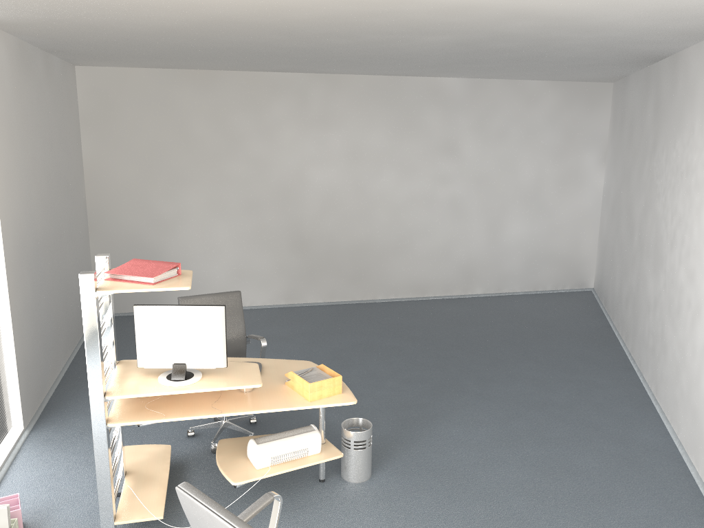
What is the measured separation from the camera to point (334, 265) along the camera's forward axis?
8161mm

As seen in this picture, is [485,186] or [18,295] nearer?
[18,295]

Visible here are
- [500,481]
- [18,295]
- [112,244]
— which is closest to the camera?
[500,481]

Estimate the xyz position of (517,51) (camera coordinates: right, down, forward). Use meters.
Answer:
(1.45, -1.87, 5.35)

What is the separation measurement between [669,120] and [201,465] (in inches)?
192

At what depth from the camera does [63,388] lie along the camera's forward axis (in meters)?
5.49

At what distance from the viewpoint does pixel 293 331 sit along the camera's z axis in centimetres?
713

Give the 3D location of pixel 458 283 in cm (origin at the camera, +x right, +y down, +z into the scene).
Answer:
(150, 28, 863)

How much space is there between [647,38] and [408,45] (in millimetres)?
1815

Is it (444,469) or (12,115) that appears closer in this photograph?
(444,469)

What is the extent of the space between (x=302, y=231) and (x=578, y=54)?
3922 mm

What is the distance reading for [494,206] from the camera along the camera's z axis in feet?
27.9

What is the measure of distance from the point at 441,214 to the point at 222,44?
13.6 feet

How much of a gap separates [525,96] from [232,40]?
474 centimetres

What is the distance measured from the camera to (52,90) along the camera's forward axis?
5911mm

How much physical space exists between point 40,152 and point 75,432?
2472mm

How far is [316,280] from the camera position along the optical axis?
815 cm

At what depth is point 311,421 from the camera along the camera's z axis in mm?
4910

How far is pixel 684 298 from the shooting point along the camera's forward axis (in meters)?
4.71

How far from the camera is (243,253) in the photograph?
7.85 meters

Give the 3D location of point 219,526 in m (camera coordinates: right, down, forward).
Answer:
(-0.44, 0.87, 2.02)

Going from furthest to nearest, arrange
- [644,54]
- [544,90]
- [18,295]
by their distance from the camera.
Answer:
[544,90], [644,54], [18,295]

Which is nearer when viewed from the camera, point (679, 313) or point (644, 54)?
point (679, 313)
